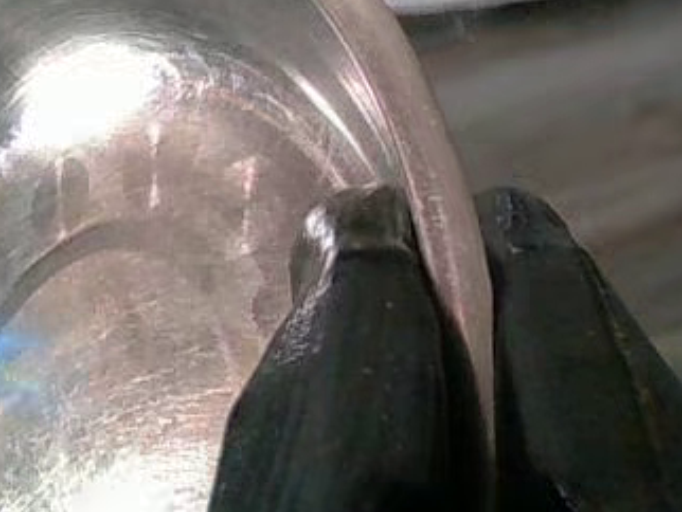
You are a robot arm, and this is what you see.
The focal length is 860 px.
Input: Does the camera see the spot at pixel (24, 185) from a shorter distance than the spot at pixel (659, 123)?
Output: Yes.
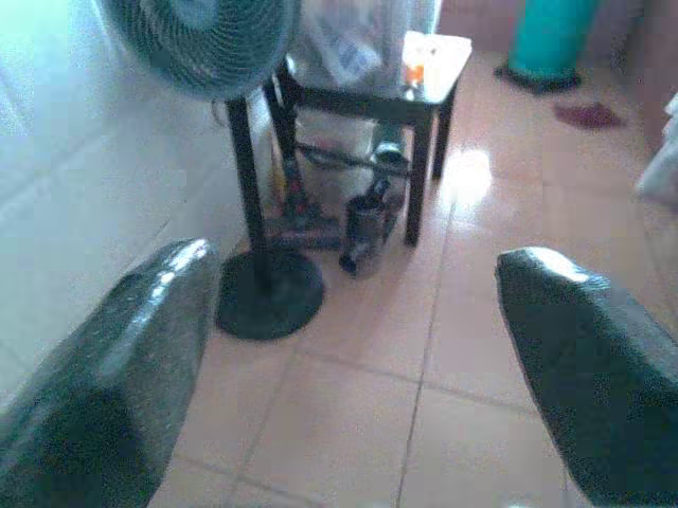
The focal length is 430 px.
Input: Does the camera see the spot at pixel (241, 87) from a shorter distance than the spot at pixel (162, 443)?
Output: No.
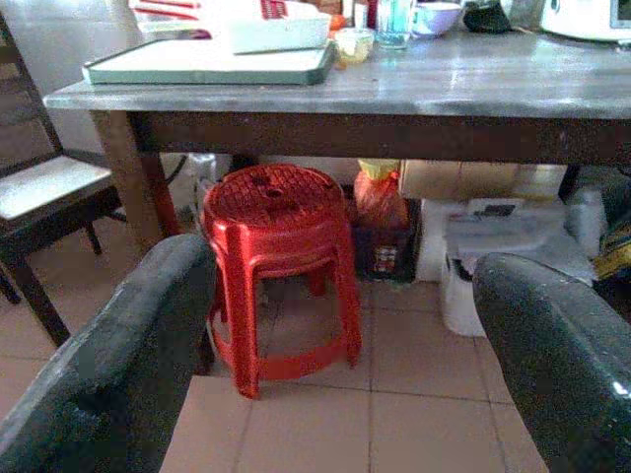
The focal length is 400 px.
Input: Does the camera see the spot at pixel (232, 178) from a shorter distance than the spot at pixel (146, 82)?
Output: No.
